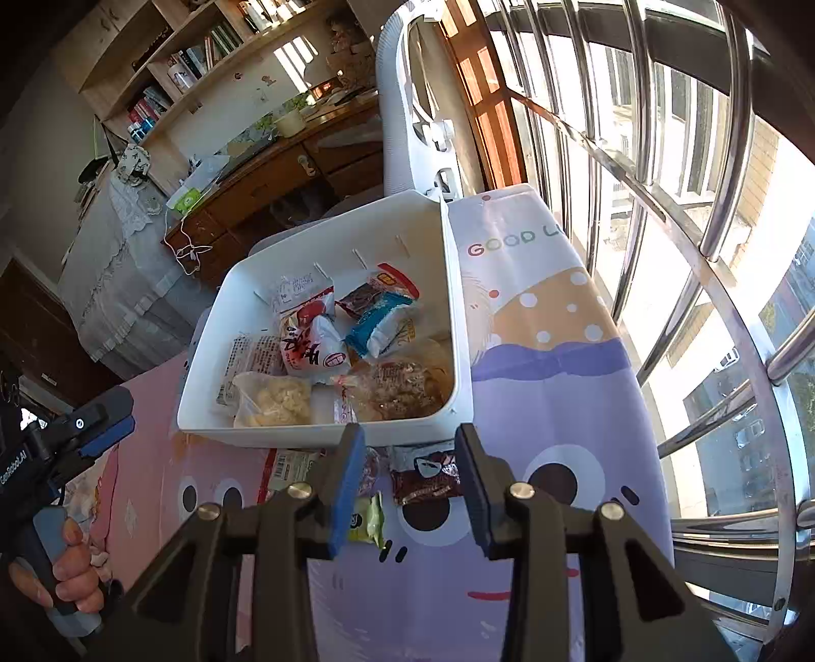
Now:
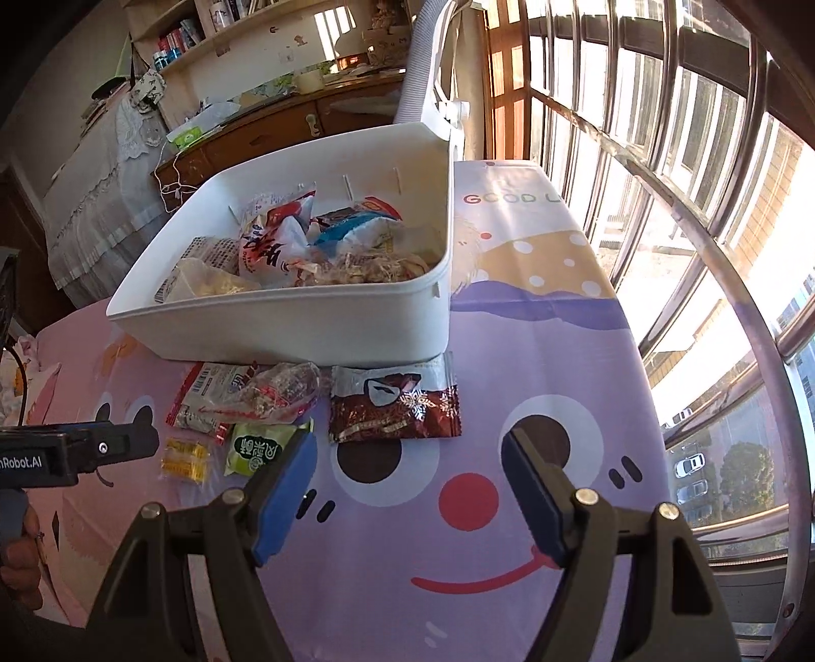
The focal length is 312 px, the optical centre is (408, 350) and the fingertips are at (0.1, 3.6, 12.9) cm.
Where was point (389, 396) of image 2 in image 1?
[434, 470]
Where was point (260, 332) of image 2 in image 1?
[325, 439]
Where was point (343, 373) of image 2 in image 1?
[396, 452]
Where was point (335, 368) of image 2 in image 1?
[389, 448]
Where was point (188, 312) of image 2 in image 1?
[260, 433]
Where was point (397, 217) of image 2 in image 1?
[412, 293]
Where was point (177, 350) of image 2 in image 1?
[251, 444]
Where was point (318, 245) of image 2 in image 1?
[350, 342]
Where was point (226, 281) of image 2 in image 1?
[279, 386]
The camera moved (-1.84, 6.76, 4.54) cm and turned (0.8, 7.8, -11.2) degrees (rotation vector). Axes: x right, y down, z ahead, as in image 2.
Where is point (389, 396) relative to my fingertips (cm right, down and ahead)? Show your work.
Match in image 1: (434, 470)
Lens distortion: too large to triangulate
Depth ≈ 18.1 cm
Right of the camera = (x − centre x) × depth / focal length = (389 − 408) × 18.1 / 312 = -1.1 cm
Down from the camera = (y − centre y) × depth / focal length = (396 − 350) × 18.1 / 312 = 2.7 cm
From the fingertips = (right, down, depth) − fingertips = (-1.1, 2.7, 18.1) − (0.1, 3.6, 12.9) = (-1.2, -0.9, 5.2) cm
Between the fingers? no
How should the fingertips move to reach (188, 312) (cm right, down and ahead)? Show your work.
Match in image 1: (260, 433)
Lens distortion: too large to triangulate
Depth ≈ 16.2 cm
Right of the camera ≈ -14.0 cm
Down from the camera ≈ -2.4 cm
From the fingertips = (right, down, depth) − fingertips = (-14.0, -2.4, 16.2) − (0.1, 3.6, 12.9) = (-14.1, -6.0, 3.3) cm
Between the fingers? no
